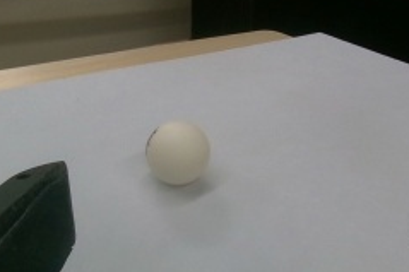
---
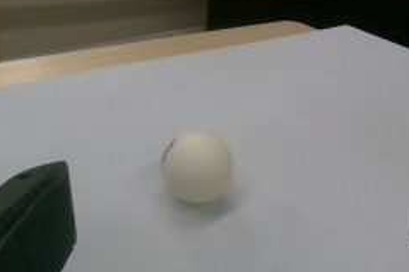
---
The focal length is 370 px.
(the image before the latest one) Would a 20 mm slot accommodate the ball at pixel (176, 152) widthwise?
no

